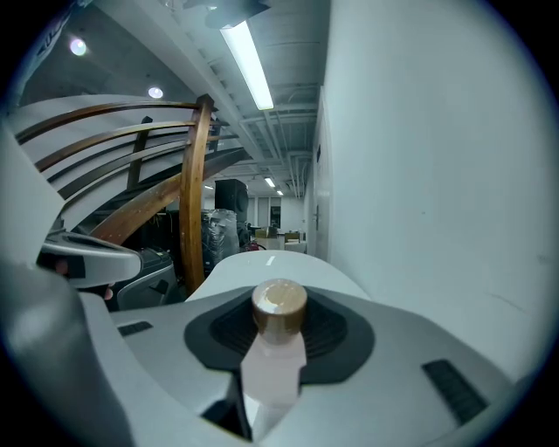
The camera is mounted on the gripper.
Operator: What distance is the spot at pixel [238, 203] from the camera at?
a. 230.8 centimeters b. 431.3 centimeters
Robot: a. 230.8 centimeters
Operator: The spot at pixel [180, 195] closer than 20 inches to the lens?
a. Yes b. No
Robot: b. No
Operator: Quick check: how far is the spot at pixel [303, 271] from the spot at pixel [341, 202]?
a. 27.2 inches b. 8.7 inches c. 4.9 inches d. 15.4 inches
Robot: d. 15.4 inches
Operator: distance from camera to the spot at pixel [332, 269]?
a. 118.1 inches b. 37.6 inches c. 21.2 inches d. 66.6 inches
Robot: c. 21.2 inches
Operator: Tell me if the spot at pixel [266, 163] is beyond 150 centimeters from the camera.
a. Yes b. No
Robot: a. Yes
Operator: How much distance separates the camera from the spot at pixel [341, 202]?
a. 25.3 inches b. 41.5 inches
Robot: a. 25.3 inches
